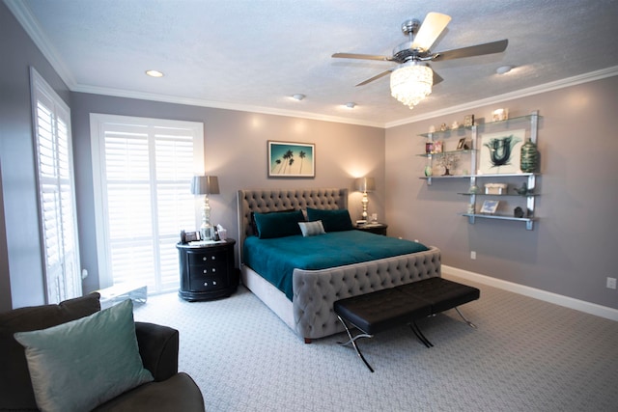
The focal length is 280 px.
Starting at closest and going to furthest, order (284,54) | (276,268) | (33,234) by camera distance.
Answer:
1. (33,234)
2. (284,54)
3. (276,268)

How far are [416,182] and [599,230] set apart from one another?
8.06 feet

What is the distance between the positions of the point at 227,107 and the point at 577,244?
4.85 meters

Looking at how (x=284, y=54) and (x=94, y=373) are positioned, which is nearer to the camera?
(x=94, y=373)

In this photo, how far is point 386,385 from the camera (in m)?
2.12

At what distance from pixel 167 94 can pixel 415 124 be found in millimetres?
4031

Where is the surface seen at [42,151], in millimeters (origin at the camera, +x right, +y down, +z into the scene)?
(-2163, -438, 2291)

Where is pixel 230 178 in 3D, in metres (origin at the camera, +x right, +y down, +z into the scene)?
(-1.19, -0.42, 4.27)

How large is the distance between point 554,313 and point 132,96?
5.75 metres

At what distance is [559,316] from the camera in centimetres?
316

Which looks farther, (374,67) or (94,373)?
(374,67)

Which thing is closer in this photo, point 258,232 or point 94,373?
point 94,373

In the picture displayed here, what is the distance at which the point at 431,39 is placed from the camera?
5.87ft

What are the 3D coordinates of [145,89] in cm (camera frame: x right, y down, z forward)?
(-205, -147, 355)

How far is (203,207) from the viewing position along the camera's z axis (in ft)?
13.3

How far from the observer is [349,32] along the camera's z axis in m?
2.23

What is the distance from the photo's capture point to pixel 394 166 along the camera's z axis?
554cm

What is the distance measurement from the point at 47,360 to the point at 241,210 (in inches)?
122

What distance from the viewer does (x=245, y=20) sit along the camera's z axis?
6.77 ft

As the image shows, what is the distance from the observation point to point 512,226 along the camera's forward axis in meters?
3.89

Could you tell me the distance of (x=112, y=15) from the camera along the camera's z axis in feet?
6.58

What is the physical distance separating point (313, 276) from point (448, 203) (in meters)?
3.14

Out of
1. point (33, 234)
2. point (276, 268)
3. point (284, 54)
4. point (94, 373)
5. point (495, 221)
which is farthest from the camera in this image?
point (495, 221)
